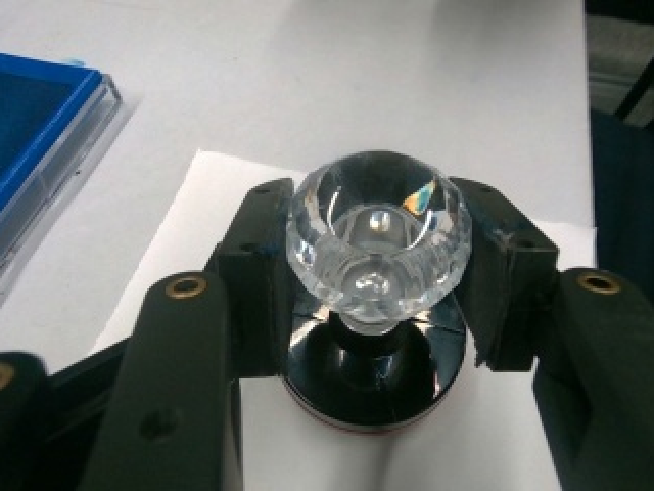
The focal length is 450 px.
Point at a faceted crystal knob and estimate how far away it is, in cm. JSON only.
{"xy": [379, 219], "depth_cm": 8.3}
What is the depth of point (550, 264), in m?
0.08
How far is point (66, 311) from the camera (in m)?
0.14
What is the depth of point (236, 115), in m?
0.18
